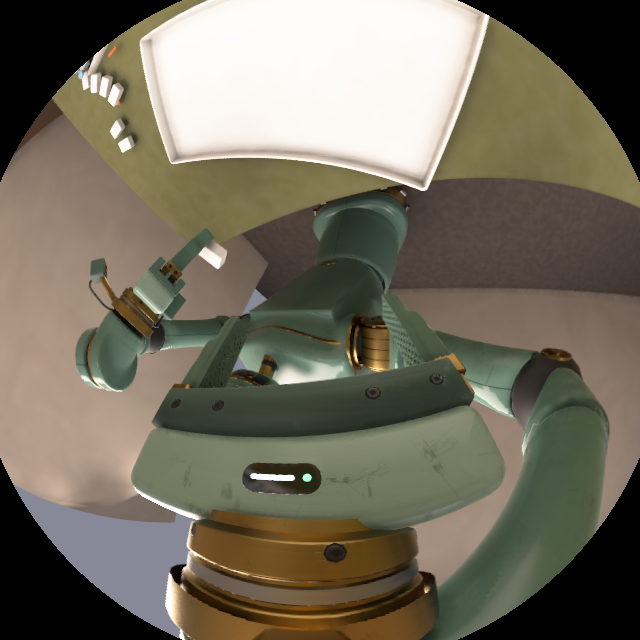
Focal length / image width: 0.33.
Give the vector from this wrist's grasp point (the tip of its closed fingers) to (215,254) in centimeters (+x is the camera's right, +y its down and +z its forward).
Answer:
(-14.0, -9.0, 10.9)

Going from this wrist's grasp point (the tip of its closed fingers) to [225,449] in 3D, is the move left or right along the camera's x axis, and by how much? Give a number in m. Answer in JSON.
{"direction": "left", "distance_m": 0.019}

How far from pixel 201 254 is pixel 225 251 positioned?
45mm

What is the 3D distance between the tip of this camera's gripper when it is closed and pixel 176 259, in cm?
19.5

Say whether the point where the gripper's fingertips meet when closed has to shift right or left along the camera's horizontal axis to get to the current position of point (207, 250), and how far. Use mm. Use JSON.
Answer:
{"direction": "left", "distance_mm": 154}

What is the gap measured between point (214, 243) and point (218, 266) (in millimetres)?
37

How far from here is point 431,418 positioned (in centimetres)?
4.6

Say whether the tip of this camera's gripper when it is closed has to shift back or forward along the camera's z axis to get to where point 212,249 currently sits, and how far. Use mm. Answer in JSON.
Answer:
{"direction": "forward", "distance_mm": 107}

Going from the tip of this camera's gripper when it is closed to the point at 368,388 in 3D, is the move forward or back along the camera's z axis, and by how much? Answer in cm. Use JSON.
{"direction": "back", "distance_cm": 9.3}

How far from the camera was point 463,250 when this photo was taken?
1029mm

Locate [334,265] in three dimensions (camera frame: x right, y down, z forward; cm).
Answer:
(4.6, -17.4, 65.4)

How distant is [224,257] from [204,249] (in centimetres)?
3.3

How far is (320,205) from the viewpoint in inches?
39.10

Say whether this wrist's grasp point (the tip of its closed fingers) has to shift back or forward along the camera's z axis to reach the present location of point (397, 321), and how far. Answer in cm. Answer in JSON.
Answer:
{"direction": "back", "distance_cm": 3.8}

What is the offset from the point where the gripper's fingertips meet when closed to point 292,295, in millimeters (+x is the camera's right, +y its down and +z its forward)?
(-69, -65, 420)

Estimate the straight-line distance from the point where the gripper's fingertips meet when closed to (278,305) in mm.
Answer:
405

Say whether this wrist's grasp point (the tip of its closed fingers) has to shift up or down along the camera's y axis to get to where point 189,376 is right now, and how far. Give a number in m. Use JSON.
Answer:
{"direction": "down", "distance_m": 0.033}

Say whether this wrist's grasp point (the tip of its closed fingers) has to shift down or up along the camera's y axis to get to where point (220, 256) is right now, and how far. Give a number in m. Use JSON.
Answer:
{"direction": "up", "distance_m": 0.087}

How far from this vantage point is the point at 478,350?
0.200 metres

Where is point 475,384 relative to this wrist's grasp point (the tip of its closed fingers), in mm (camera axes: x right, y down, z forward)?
(185, 76, 34)
